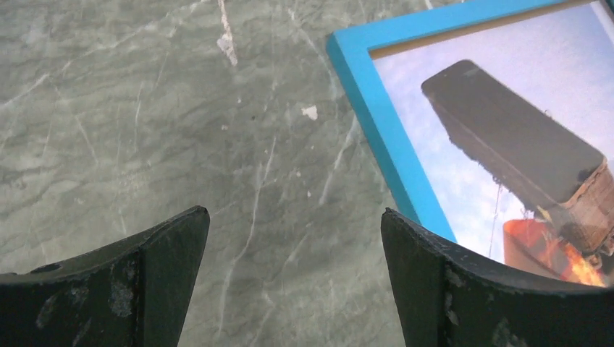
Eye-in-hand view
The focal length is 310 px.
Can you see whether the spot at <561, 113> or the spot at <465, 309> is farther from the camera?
spot at <561, 113>

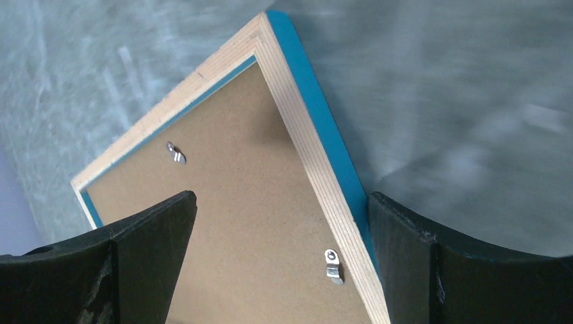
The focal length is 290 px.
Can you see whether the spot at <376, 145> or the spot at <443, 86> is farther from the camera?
spot at <376, 145>

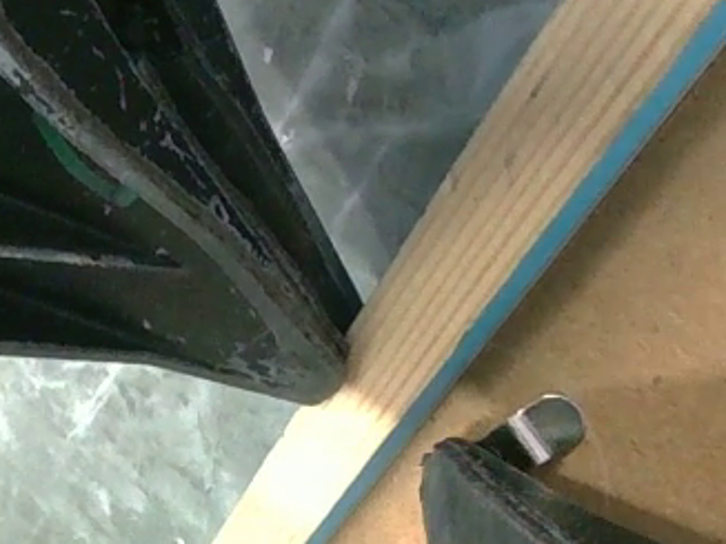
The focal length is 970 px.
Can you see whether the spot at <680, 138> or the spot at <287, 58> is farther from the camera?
spot at <287, 58>

